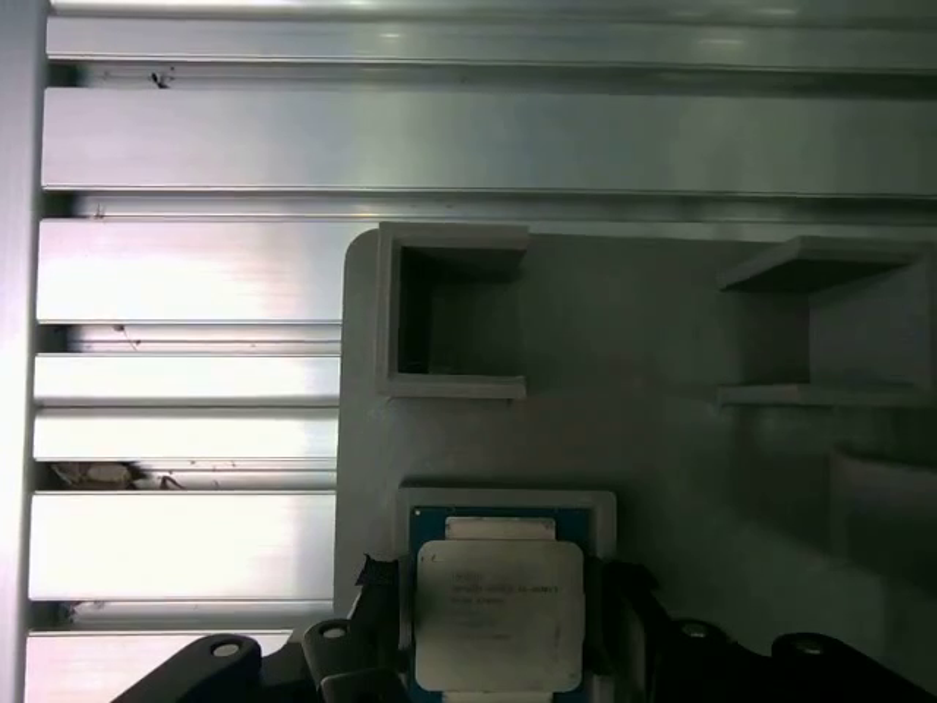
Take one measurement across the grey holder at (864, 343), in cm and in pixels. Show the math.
Actual size ≈ 3.8 cm
Opposite edges: (827, 239), (827, 404)
Size in pixels = 404 − 239 = 165 px
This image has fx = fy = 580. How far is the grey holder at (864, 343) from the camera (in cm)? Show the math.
Distance = focal length × actual size ÷ size in pixels = 580 × 3.8 ÷ 165 = 13.4 cm
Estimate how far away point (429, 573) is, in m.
0.147
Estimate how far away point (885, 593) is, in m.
0.165
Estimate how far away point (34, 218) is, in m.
0.170
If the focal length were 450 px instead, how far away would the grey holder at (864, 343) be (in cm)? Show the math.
Distance = focal length × actual size ÷ size in pixels = 450 × 3.8 ÷ 165 = 10.4 cm
